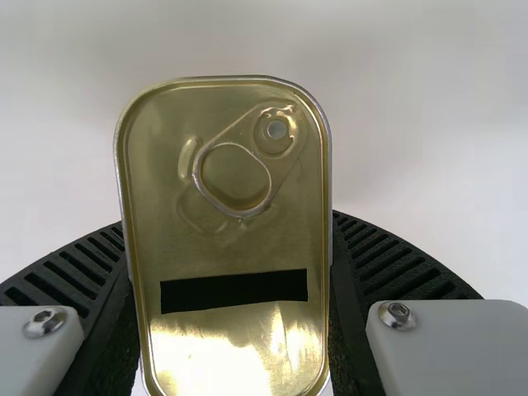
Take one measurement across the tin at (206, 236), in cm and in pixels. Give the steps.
Physical span ≈ 5.3 cm
Edge pixels: (124, 236), (327, 236)
Span in pixels = 327 - 124 = 203 px
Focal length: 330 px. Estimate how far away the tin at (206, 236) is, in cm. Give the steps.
Depth = focal length * physical span / span in pixels = 330 * 5.3 / 203 = 8.6 cm
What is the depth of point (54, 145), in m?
0.200
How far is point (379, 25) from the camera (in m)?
0.199
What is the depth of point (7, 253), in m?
0.208
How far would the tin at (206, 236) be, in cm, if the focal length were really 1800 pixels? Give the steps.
Depth = focal length * physical span / span in pixels = 1800 * 5.3 / 203 = 47.0 cm
